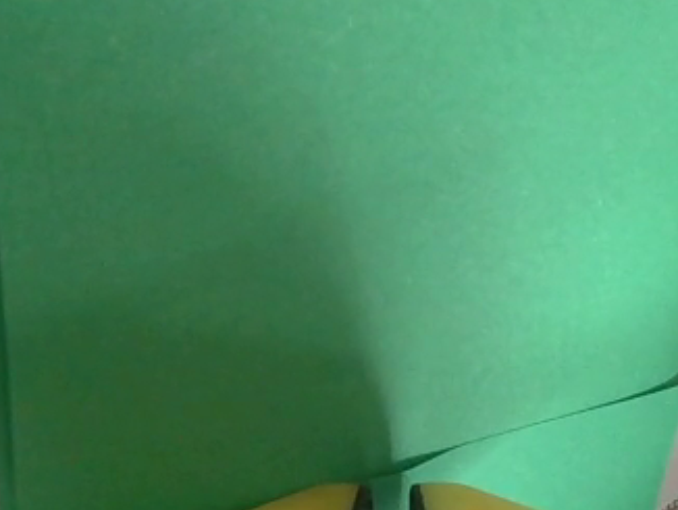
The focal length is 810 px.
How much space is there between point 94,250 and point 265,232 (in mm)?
15

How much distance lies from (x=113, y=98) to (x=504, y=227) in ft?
0.15

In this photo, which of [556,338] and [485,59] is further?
[556,338]

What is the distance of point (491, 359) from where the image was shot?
0.10 metres

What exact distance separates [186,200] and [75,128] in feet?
0.04

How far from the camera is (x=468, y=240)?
3.49 inches

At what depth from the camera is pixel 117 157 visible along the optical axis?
6.3 centimetres

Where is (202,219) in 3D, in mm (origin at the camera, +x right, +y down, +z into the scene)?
(-12, -3, 70)

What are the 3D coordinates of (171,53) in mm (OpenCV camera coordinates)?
(-13, -16, 62)

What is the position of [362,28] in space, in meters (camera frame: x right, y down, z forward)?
(0.002, -0.020, 0.071)

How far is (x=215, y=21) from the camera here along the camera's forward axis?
0.06 m

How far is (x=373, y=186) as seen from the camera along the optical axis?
7.9cm

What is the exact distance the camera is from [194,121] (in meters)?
0.07

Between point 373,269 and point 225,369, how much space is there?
0.058 ft

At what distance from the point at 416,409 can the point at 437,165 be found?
1.16 inches

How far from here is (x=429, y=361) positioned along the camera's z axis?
9.2cm

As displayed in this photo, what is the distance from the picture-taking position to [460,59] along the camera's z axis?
78 mm

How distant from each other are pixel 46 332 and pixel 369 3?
3.9cm

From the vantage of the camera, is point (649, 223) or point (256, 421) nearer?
point (256, 421)

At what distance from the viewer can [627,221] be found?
0.10 meters
